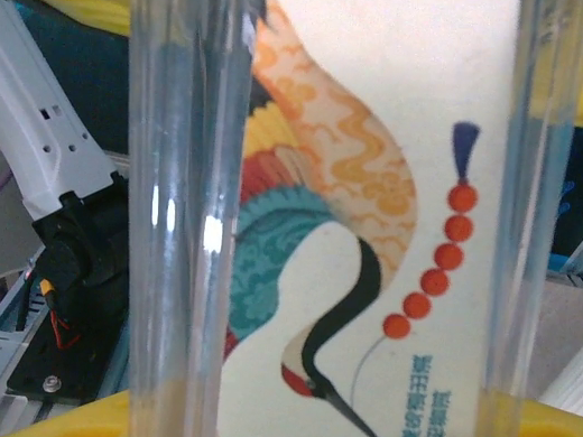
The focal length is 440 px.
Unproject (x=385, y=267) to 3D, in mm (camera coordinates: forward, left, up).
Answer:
(58, -12, -7)

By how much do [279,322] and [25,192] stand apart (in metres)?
0.358

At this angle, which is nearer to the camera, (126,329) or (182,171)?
(182,171)

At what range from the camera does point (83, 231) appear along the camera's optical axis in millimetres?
340

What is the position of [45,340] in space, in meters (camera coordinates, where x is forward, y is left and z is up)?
(0.396, 0.223, -0.111)

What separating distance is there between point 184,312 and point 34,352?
40.3 centimetres

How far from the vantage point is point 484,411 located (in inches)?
2.40

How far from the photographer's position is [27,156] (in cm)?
33.8

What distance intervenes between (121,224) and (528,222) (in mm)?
347

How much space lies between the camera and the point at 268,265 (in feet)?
0.189

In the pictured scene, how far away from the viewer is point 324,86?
54 millimetres

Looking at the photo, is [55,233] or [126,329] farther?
[126,329]

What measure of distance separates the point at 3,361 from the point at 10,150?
0.187 m

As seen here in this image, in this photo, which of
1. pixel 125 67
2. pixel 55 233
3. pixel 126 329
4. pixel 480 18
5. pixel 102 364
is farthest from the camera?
pixel 125 67

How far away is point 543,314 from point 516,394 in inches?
26.42

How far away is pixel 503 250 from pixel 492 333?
0.012 metres

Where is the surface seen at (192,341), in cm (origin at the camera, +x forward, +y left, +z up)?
(6.0, 1.4, -1.7)

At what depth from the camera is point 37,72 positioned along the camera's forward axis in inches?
13.50

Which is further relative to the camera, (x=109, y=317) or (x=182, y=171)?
(x=109, y=317)

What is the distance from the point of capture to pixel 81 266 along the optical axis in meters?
0.346

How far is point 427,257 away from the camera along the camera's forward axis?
58mm

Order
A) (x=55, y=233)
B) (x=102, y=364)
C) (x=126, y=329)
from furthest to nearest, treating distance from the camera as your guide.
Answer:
(x=126, y=329), (x=102, y=364), (x=55, y=233)

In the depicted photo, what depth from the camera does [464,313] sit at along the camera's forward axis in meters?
0.059
